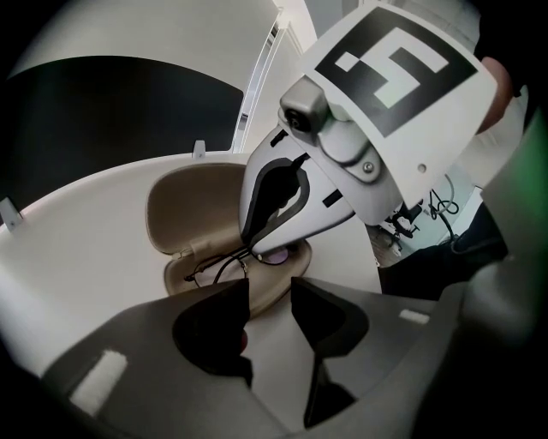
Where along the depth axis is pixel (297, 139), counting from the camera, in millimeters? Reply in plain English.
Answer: 105 millimeters, roughly.
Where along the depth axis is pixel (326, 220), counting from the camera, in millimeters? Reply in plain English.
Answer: 103 millimeters, roughly.
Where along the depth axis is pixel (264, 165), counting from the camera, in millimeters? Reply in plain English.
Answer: 121 millimeters, roughly.
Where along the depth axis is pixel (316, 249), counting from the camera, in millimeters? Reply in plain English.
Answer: 216 millimeters, roughly.
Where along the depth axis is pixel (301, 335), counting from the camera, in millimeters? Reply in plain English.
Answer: 103 millimeters, roughly.
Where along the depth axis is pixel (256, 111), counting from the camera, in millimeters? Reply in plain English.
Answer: 790 millimeters, roughly.
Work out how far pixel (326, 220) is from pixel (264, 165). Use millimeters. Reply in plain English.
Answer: 77 millimeters or so.
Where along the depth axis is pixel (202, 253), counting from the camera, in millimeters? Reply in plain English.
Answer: 122 millimeters or so.
